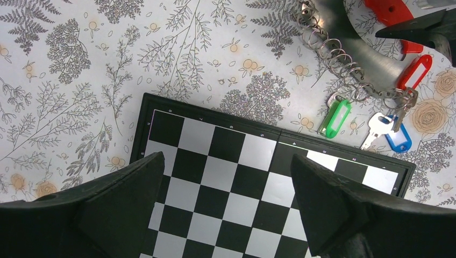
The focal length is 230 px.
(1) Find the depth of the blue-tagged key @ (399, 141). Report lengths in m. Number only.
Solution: 0.273
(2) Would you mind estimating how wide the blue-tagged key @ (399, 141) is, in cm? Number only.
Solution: 2.4
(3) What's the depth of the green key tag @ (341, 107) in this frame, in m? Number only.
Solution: 0.267
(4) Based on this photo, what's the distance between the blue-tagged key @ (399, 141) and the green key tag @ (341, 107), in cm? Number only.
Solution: 8.4
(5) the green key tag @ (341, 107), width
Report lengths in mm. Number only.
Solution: 21
